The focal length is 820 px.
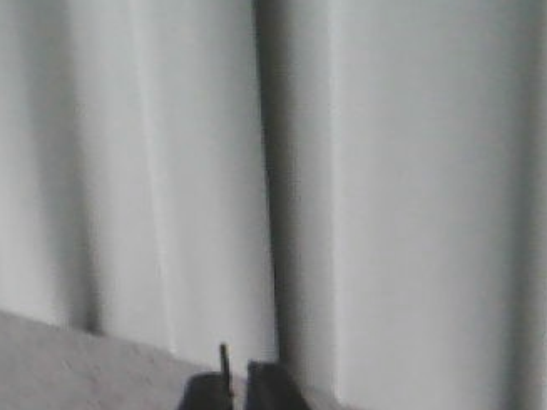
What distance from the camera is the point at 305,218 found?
18.94 inches

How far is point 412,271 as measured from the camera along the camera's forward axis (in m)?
0.44

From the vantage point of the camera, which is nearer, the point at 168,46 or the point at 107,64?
the point at 168,46

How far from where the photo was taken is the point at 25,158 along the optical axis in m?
0.54

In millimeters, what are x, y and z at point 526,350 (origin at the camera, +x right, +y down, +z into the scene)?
(134, 78, 444)

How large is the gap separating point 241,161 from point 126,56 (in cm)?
10.9

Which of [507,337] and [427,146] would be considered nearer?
[427,146]

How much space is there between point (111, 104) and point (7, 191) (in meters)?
0.10

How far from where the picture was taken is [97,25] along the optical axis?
518mm

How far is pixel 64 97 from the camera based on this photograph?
0.54 m

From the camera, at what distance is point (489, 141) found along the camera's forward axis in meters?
0.41

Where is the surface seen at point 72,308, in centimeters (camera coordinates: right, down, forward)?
(-14.5, 7.5, 58.7)

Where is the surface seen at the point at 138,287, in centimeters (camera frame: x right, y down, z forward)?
(-9.3, 5.7, 56.1)

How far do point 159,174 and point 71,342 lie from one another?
0.16 meters

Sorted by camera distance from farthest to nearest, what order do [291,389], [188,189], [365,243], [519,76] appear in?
[188,189]
[365,243]
[519,76]
[291,389]

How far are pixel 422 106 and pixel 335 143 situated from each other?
47mm

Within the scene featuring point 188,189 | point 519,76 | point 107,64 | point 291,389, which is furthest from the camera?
point 107,64

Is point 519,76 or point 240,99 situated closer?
point 519,76

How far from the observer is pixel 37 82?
1.736ft

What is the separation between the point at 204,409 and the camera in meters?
0.10

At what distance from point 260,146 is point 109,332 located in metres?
0.21

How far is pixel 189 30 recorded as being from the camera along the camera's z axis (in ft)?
1.43

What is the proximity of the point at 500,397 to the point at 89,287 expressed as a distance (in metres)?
0.29
